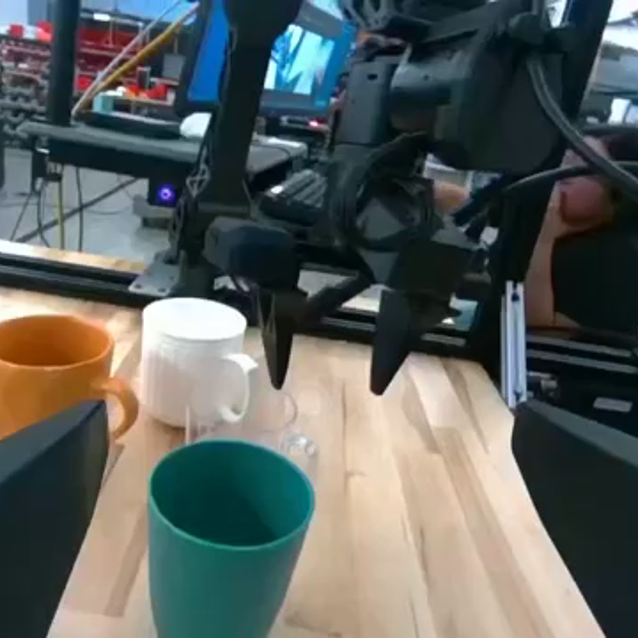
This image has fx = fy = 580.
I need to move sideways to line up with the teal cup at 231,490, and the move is 2.7 centimeters left.
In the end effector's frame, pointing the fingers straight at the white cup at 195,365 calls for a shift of 6.3 centimeters left and 13.0 centimeters down.
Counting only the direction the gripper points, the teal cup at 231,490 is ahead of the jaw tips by 16.2 centimeters.
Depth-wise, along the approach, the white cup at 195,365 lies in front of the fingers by 31.7 centimeters.
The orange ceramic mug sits 42.9 centimeters from the camera.
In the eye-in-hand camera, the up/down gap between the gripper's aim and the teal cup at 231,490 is 13.3 centimeters down.
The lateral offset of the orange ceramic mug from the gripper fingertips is 17.2 centimeters left.
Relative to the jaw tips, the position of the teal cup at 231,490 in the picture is lower.
